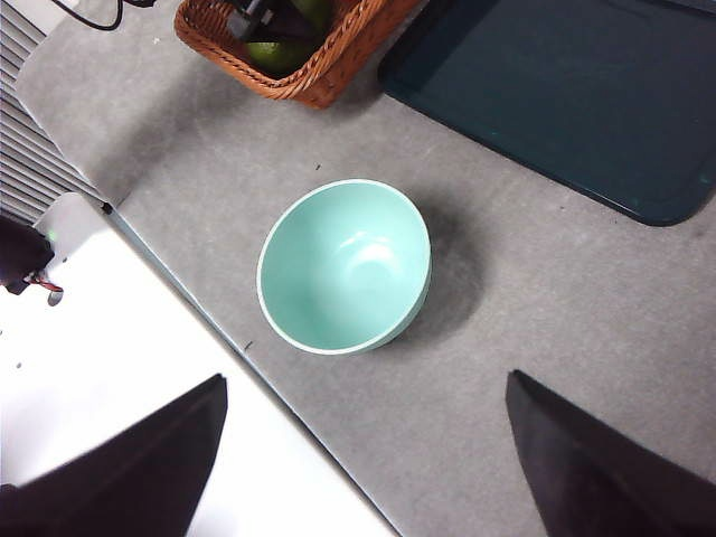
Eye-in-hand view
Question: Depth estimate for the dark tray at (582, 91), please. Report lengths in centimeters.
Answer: 36.3 centimeters.

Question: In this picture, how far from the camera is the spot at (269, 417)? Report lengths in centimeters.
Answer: Around 36.5 centimeters.

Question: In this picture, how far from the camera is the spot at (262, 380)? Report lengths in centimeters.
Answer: The camera is 38.6 centimeters from the spot at (262, 380).

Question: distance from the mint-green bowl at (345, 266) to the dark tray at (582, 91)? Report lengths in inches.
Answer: I'd say 8.4 inches.

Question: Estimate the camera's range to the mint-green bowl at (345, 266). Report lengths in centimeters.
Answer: Approximately 38.0 centimeters.

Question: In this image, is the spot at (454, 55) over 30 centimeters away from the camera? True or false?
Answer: true

